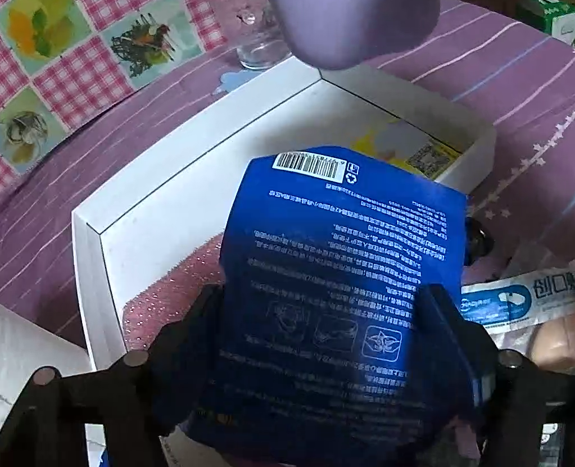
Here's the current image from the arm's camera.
Need to know if the surface at column 197, row 153 is further from the camera than the surface at column 426, row 289. -> Yes.
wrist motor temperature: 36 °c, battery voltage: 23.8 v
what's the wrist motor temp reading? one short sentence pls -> the wrist motor temperature is 36 °c.
Say which is more distant from the camera: the surface at column 515, row 384 or the surface at column 393, row 249. -> The surface at column 393, row 249.
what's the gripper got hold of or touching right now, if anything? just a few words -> a dark blue plastic packet
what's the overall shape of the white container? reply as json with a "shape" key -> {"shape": "rectangular"}
Tell me: the shallow white cardboard tray at column 202, row 182 or the blue printed plastic pouch at column 337, row 305, which is nearer the camera? -> The blue printed plastic pouch.
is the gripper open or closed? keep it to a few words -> partly open, around something
